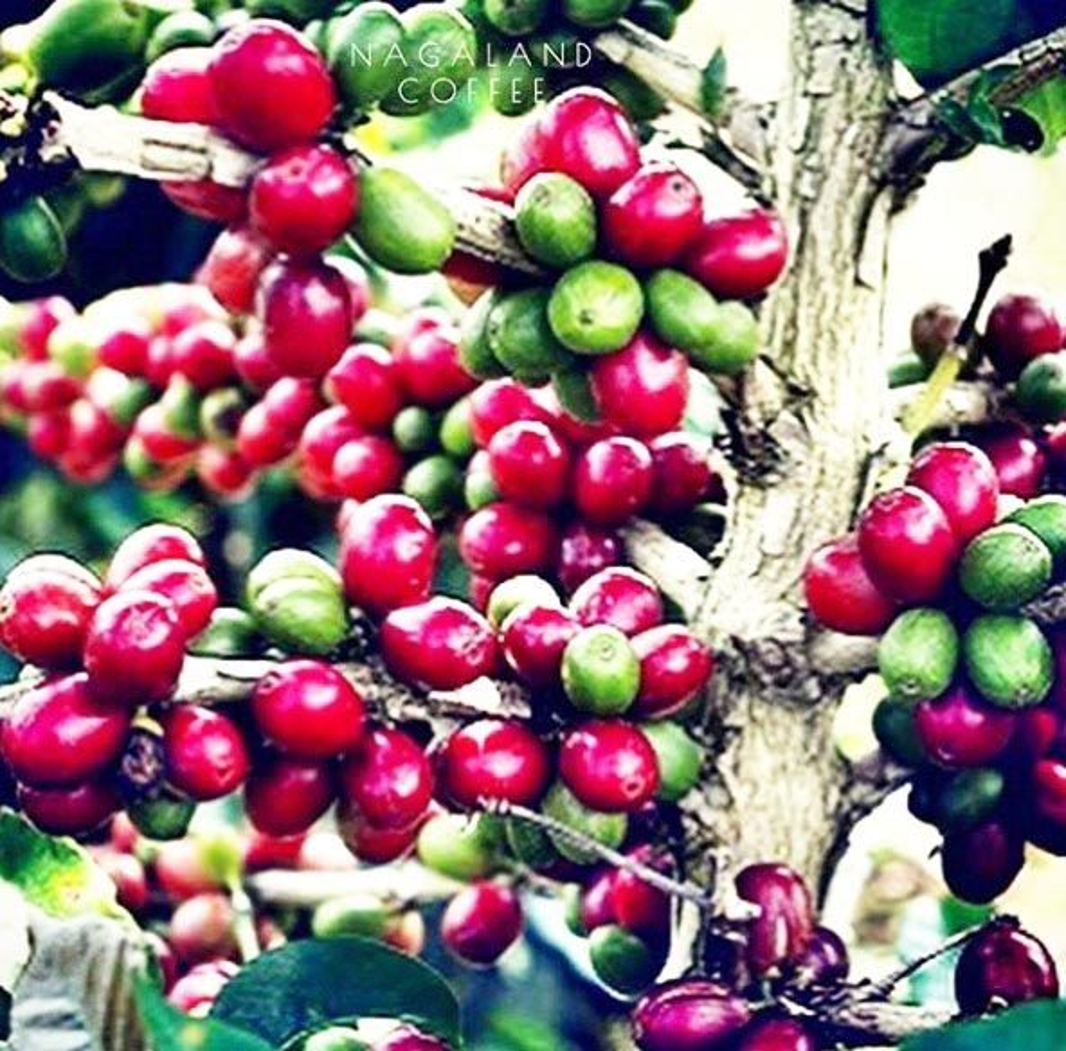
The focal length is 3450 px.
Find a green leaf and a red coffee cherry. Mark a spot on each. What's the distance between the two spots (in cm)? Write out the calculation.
Green leaf: pixel (335, 990), depth: about 41.2 cm
Red coffee cherry: pixel (269, 87), depth: about 40.2 cm
Gap in the image plane: about 10.7 cm
Depth gap = 41.2 - 40.2 = 1.0 cm
Total distance = sqrt(gap in the image plane^2 + depth gap^2) = sqrt(10.7^2 + 1.0^2) = 10.7 cm
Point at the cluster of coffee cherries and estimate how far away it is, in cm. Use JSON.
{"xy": [614, 261], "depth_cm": 42.4}
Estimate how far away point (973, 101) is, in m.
0.429
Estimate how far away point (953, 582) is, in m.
0.419
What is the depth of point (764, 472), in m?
0.448
